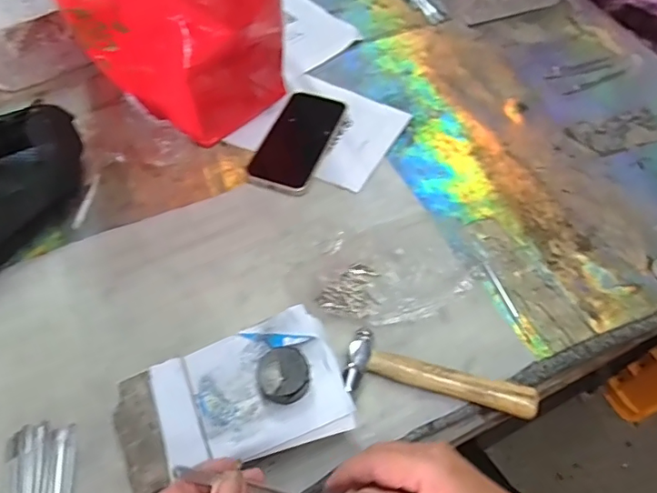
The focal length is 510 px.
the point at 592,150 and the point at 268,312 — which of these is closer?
the point at 268,312

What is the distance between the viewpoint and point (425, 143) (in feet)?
1.913

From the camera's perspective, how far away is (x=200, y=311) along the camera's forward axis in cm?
46.9

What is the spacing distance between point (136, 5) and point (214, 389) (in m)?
0.345

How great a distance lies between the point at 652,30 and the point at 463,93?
0.436 m

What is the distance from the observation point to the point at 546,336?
0.455 meters

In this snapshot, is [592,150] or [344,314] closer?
[344,314]

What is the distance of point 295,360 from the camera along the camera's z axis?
14.97 inches

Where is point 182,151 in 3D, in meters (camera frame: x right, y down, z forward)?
(-0.161, -0.104, 0.563)

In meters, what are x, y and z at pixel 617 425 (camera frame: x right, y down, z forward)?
(0.525, 0.324, 0.912)

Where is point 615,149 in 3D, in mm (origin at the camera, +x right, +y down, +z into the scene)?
(331, -111, 583)

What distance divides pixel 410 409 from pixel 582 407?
668mm

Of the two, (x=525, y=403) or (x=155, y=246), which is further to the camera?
(x=155, y=246)

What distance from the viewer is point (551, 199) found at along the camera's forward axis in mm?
540

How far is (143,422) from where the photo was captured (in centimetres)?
37.3

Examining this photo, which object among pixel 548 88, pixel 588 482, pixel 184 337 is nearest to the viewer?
pixel 184 337

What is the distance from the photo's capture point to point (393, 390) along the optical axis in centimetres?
42.2

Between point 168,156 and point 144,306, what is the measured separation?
6.86 inches

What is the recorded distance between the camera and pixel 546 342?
0.452 meters

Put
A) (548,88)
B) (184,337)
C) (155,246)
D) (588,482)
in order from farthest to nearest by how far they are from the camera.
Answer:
1. (588,482)
2. (548,88)
3. (155,246)
4. (184,337)

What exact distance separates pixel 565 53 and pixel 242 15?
444 mm

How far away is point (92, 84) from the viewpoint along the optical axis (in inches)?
24.90

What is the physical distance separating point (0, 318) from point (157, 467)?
216 millimetres
